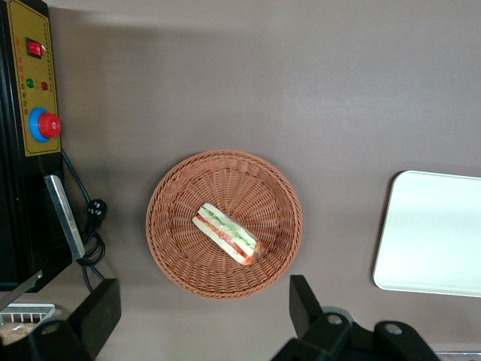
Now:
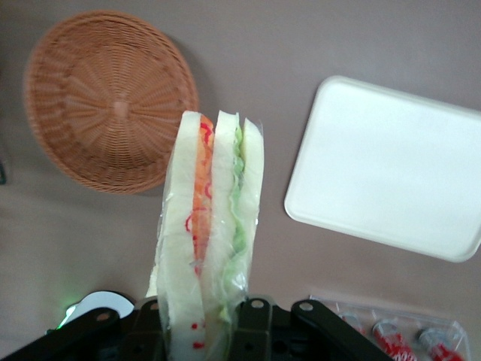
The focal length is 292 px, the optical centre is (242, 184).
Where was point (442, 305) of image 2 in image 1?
out of view
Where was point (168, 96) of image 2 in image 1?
[267, 206]
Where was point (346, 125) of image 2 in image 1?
[418, 205]
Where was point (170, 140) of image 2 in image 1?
[270, 241]
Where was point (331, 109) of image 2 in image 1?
[405, 194]
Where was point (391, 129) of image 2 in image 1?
[456, 203]
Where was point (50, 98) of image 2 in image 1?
[163, 225]
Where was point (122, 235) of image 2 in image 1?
[227, 329]
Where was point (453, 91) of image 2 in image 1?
out of view
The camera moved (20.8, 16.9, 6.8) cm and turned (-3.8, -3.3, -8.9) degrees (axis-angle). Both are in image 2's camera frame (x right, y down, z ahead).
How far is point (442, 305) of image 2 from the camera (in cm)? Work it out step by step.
In image 1: out of view, so can't triangulate
Depth ~ 59.9 cm
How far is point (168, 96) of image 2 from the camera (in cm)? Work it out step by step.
In image 1: (267, 206)
Lens distortion: small
Without the rotation = (267, 206) rotated by (3.8, 3.3, 8.9) degrees = (282, 192)
Disparity in x = 282 - 168 = 114 px
Pixels from centre = 282 - 242 = 40 px
Depth = (focal length * move right - pixels from centre * move ahead) / disparity = (292 * 20.8 - 40 * 6.8) / 114 = (6073.6 - 272) / 114 = 5801.6 / 114 = 50.9 cm
